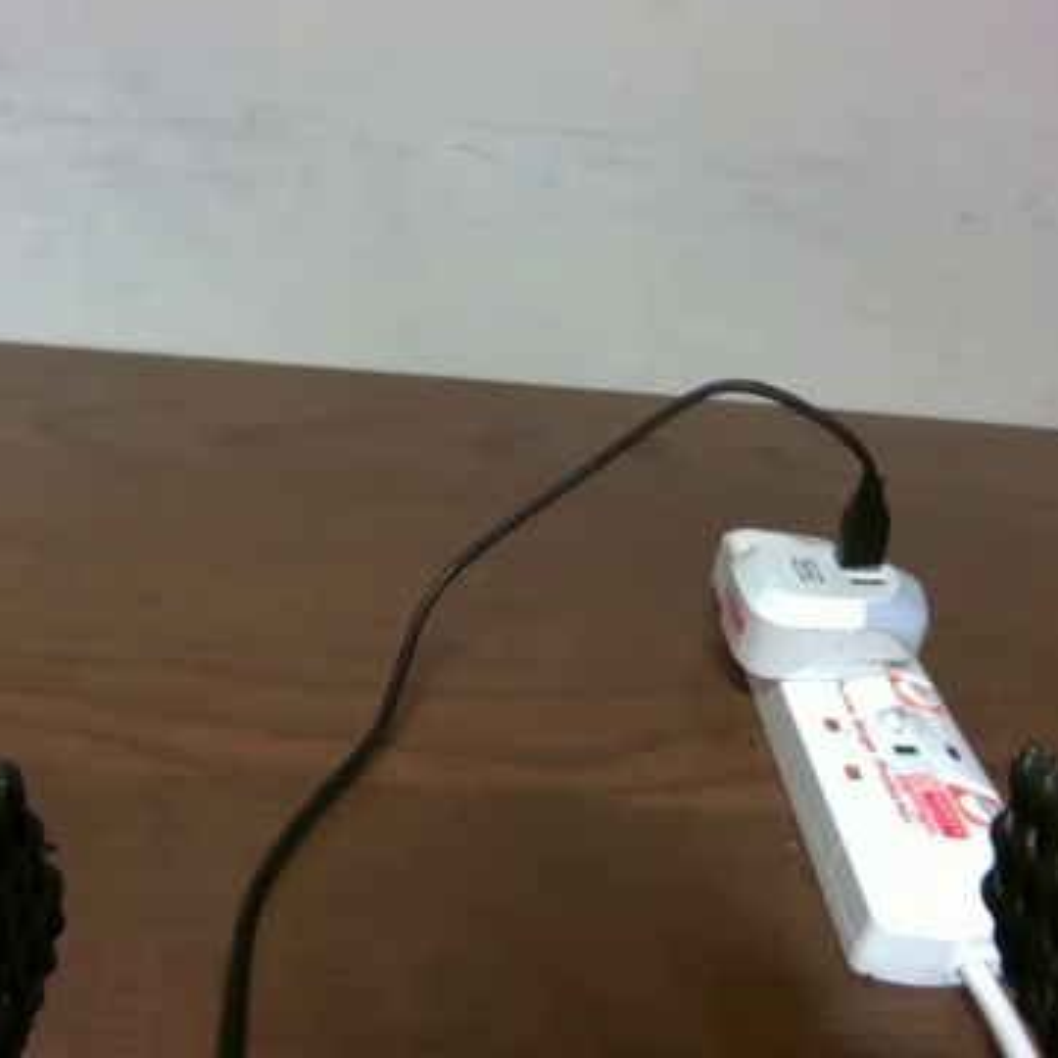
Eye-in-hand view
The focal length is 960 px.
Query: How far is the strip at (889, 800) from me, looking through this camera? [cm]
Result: 30.4 cm.
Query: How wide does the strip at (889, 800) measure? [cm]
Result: 6.7 cm.
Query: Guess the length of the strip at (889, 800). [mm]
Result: 160 mm.
